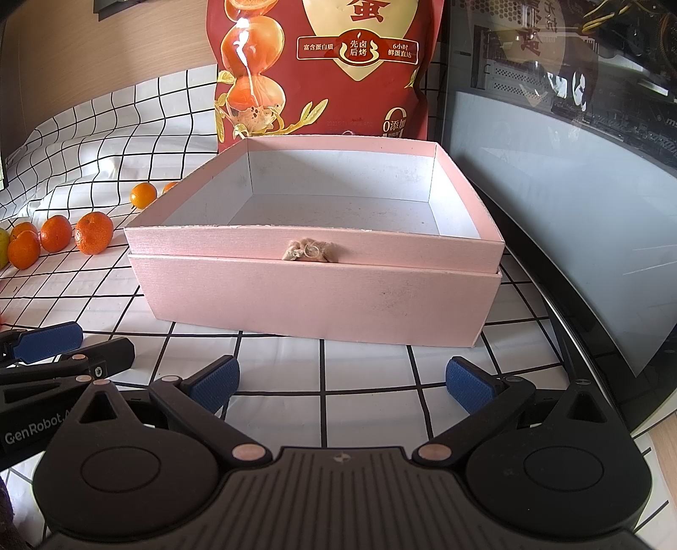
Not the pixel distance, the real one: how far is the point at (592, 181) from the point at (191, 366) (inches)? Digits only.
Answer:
9.5
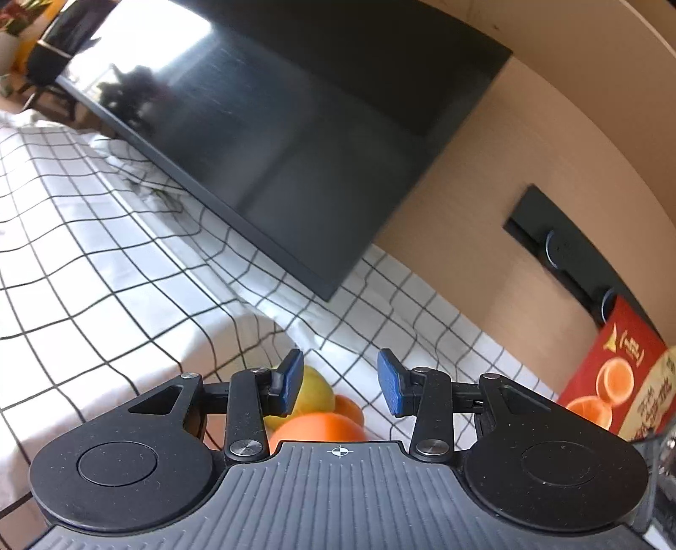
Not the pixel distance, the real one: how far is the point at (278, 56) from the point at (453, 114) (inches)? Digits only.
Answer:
8.9
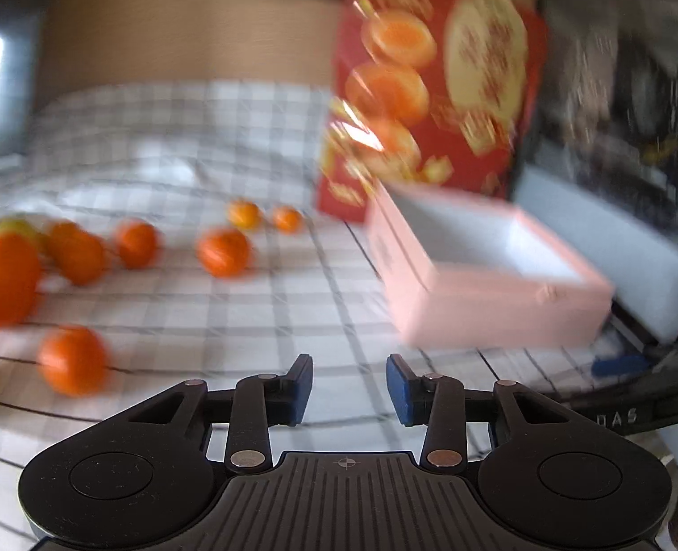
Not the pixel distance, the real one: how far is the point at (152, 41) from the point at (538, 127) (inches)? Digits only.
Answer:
22.8
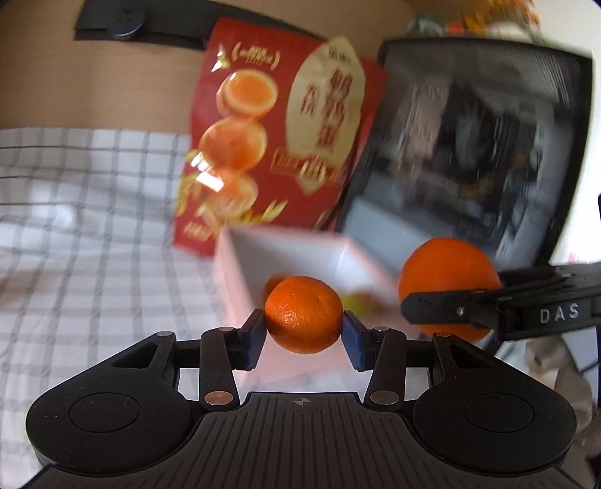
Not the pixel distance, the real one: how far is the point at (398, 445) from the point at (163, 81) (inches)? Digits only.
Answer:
18.4
